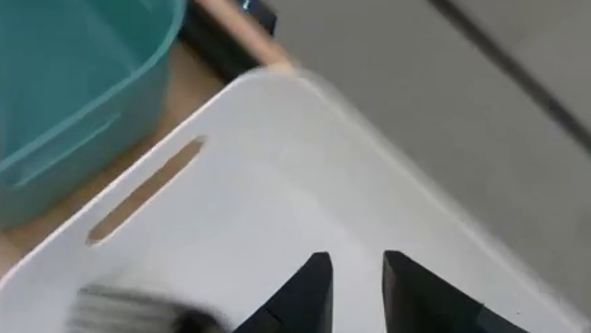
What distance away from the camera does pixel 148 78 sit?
169 millimetres

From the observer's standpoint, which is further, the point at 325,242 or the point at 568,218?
the point at 568,218

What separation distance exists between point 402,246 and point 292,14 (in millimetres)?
1161

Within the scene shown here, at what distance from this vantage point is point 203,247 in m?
0.217

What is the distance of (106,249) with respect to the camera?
8.15 inches

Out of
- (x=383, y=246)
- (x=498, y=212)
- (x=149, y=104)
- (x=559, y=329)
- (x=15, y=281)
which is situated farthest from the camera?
(x=498, y=212)

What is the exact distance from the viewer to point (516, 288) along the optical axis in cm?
16.2

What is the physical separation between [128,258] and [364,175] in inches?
4.67

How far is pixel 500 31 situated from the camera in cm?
138.4

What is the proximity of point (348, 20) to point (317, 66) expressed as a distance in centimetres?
19.0

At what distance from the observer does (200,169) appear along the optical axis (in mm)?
218

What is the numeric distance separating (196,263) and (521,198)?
47.28 inches

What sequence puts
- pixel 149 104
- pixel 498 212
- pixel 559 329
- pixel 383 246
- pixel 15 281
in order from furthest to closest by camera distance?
1. pixel 498 212
2. pixel 383 246
3. pixel 149 104
4. pixel 559 329
5. pixel 15 281

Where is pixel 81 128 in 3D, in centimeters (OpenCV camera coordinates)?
(-7.6, -1.3, 16.0)

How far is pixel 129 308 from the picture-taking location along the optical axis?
0.653 ft

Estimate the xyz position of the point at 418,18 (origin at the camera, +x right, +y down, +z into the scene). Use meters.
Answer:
(0.379, -0.454, 1.340)

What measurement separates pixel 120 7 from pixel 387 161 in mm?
160

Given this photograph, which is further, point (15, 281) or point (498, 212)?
point (498, 212)

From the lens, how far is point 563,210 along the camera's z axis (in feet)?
3.960

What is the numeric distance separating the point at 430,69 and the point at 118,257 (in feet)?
4.028

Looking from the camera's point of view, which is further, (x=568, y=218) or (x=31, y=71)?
(x=568, y=218)

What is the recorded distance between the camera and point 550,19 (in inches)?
56.88

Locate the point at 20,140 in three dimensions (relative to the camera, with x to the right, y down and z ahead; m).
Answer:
(-0.136, -0.013, 0.223)
